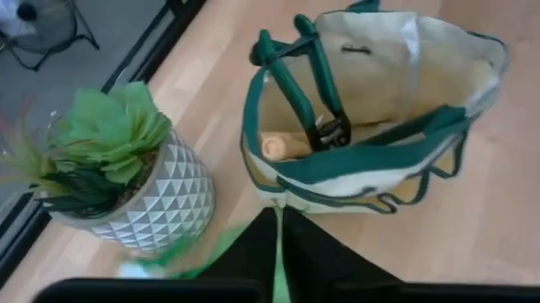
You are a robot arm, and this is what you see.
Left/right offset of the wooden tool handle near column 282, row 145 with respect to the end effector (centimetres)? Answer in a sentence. The horizontal offset in the image from the tool tip to the wooden tool handle near column 282, row 145 is 1.2 cm right.
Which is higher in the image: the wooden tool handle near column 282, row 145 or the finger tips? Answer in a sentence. The wooden tool handle near column 282, row 145 is higher in the image.
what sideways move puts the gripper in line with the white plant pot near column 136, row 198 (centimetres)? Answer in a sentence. Measured sideways from the fingers, the position of the white plant pot near column 136, row 198 is 10.1 cm left.
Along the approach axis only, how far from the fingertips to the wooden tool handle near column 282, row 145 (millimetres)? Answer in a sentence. The approach depth from the fingertips to the wooden tool handle near column 282, row 145 is about 98 mm.
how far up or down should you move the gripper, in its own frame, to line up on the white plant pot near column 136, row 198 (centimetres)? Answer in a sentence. The up/down offset of the white plant pot near column 136, row 198 from the tool axis, in the tool frame, is 4.9 cm down.
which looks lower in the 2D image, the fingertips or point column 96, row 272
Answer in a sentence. In the 2D image, point column 96, row 272 appears lower than the fingertips.
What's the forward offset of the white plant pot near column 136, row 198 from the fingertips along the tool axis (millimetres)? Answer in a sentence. In the pointing direction, the distance still to close between the jaws and the white plant pot near column 136, row 198 is 119 mm.
